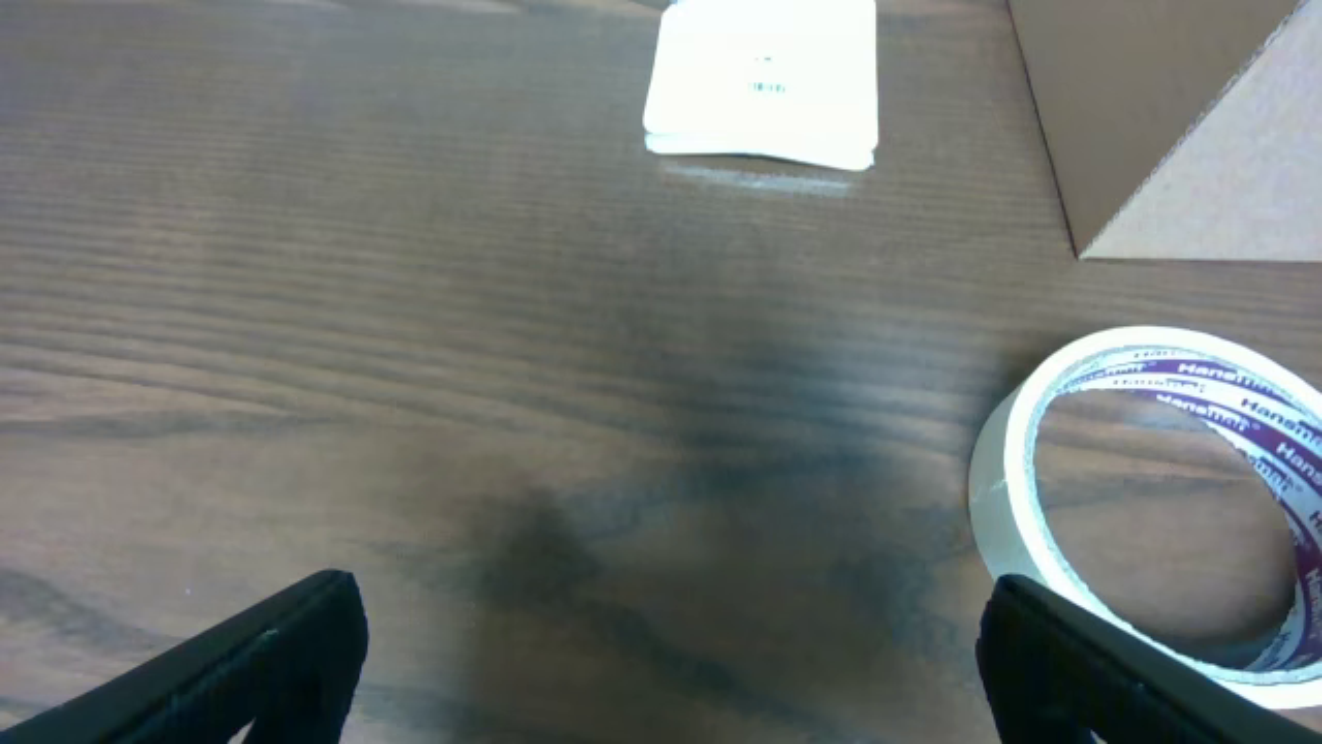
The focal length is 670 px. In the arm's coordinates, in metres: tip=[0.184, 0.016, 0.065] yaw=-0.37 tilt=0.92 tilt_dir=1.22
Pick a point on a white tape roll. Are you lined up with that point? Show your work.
White tape roll: pixel (1178, 364)
Where the gripper would land if it went straight down: (668, 652)
Gap right in the picture ≈ 0.133 m
Gap up in the picture ≈ 0.070 m
Picture right, in the arm's axes = (cos(yaw), sin(yaw)) = (cos(-0.37), sin(-0.37)) = (0.932, -0.362)
Picture up, in the arm's axes = (-sin(yaw), cos(yaw)) = (0.362, 0.932)
Move = gap right * picture right + gap up * picture up = 0.133 * (0.932, -0.362) + 0.070 * (0.362, 0.932) = (0.149, 0.017) m
Target = tip + move = (0.184, 0.016) + (0.149, 0.017) = (0.333, 0.033) m
Distance to move = sqrt(0.149^2 + 0.017^2) = 0.150 m
Lined up (within 0.02 m)? 0.150 >= 0.02, so no
